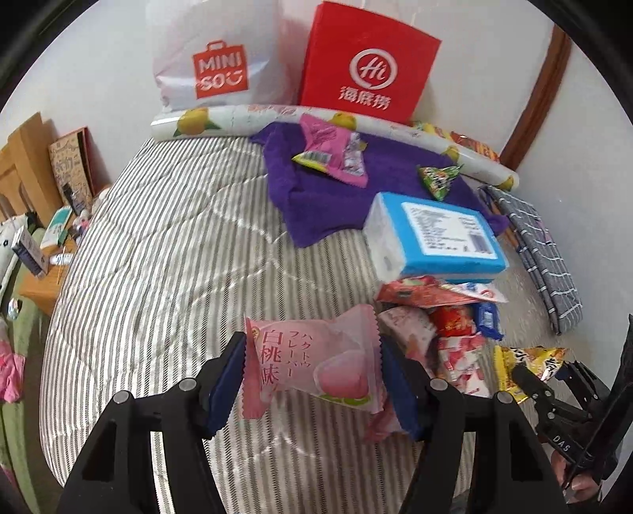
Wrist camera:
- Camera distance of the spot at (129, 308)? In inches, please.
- approx. 6.7 in
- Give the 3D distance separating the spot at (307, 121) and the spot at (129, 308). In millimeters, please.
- approx. 324 mm
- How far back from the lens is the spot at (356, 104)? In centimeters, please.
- approx. 36.9 cm
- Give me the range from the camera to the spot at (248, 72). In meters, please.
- approx. 0.274 m
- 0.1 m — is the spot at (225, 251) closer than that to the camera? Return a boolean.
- false
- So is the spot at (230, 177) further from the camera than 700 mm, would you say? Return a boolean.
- false
